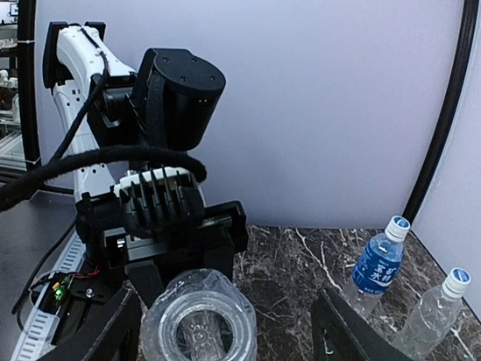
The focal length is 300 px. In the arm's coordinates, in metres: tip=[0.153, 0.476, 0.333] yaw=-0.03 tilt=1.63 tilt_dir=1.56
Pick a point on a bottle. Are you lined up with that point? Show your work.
Bottle: at (432, 317)
Going straight down, the gripper lands at: (226, 307)
Gap right in the picture ≈ 0.276 m
Gap up in the picture ≈ 0.106 m, ignoring height (the point only appears below the landing spot because of the viewpoint)
Picture right, in the arm's axes = (cos(yaw), sin(yaw)) = (cos(-0.03), sin(-0.03)) = (1.000, -0.030)
Picture up, in the arm's axes = (-sin(yaw), cos(yaw)) = (0.030, 1.000)
Move = gap right × picture right + gap up × picture up = 0.276 × (1.000, -0.030) + 0.106 × (0.030, 1.000) = (0.279, 0.098) m
Goal = tip + move = (0.153, 0.476) + (0.279, 0.098) = (0.432, 0.574) m
Distance to move = √(0.279² + 0.098²) = 0.296 m
Lined up (within 0.02 m)? 0.296 ≥ 0.02, so no
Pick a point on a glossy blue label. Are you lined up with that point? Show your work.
Glossy blue label: at (373, 273)
Going straight down, the gripper lands at: (226, 307)
Gap right in the picture ≈ 0.235 m
Gap up in the picture ≈ 0.209 m
Picture right, in the arm's axes = (cos(yaw), sin(yaw)) = (cos(-0.03), sin(-0.03)) = (1.000, -0.030)
Picture up, in the arm's axes = (-sin(yaw), cos(yaw)) = (0.030, 1.000)
Move = gap right × picture right + gap up × picture up = 0.235 × (1.000, -0.030) + 0.209 × (0.030, 1.000) = (0.241, 0.202) m
Goal = tip + move = (0.153, 0.476) + (0.241, 0.202) = (0.394, 0.678) m
Distance to move = √(0.241² + 0.202²) = 0.314 m
Lined up (within 0.02 m)? 0.314 ≥ 0.02, so no
